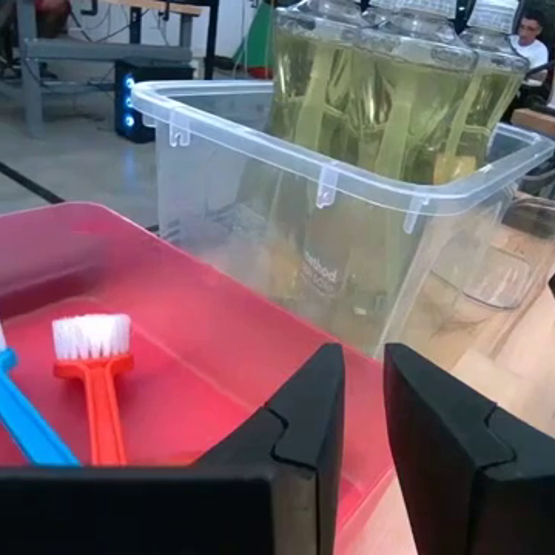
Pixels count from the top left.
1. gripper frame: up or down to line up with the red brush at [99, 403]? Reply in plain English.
For pointing at the red brush at [99, 403], the required vertical shift in the tool frame is down.
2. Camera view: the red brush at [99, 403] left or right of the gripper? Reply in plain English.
In the photo, the red brush at [99, 403] is found to the left of the gripper.
